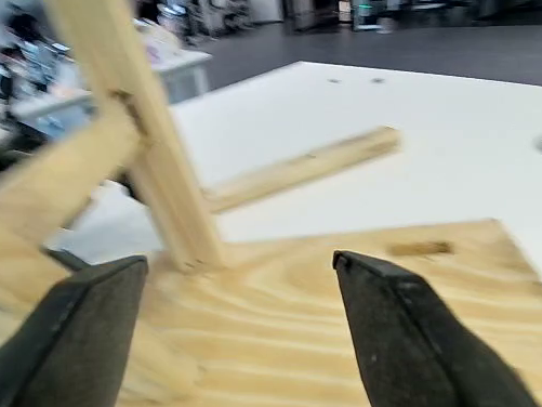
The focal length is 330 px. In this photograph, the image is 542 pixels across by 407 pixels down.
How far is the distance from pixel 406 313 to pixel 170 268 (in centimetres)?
22.1

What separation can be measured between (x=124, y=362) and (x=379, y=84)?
0.55 metres

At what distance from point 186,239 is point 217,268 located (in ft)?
0.12

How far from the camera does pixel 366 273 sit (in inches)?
3.21

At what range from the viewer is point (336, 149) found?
0.36 metres

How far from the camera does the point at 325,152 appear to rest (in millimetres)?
356

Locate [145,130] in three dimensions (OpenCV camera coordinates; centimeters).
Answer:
(-7.5, -4.3, 19.4)

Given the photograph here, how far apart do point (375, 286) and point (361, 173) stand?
0.889 feet

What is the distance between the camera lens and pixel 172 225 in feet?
0.73

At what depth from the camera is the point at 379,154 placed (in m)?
0.36

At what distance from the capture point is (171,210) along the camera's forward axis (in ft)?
0.72

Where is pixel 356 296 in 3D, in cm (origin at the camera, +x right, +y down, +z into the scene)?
(2.3, 2.5, 8.8)

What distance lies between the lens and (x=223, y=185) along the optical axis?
0.34m

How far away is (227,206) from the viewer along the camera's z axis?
32.8 cm

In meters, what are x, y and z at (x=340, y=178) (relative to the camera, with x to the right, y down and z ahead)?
(0.069, -0.025, 0.334)

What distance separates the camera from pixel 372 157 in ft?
1.16
